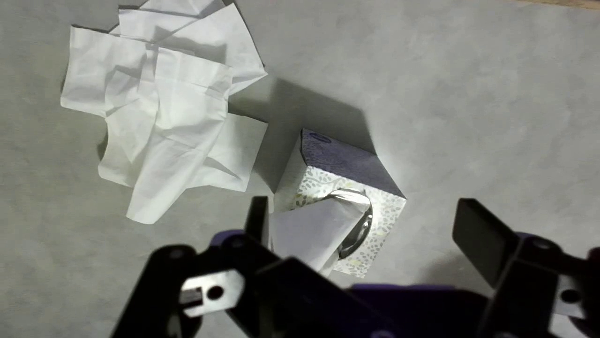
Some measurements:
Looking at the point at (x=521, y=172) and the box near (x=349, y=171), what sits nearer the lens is the box near (x=349, y=171).
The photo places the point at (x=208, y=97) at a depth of 39.8 centimeters.
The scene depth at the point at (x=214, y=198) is 50.1 centimeters.
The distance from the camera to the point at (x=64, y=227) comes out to 51.9 centimeters.
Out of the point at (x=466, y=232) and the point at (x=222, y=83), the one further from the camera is the point at (x=222, y=83).
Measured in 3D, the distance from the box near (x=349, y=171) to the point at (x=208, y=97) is 18.3 centimeters.
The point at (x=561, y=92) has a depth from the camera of 44.4 centimeters.
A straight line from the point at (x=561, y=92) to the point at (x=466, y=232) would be 41.5 centimeters long.
